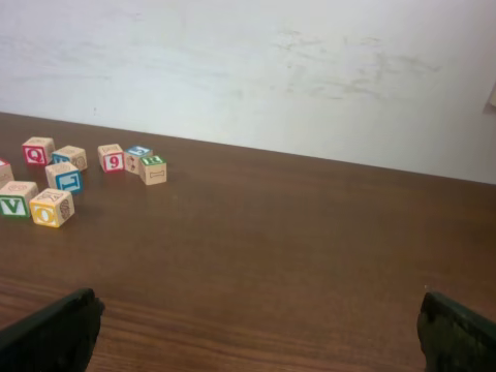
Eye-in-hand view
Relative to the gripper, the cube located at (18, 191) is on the left.
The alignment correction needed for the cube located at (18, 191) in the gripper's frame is 27.0 cm to the left and 9.0 cm down.
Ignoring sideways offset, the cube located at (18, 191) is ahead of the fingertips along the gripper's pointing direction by 26.2 cm.
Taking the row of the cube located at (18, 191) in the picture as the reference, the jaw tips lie below it.
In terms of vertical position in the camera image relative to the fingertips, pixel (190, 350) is further down.
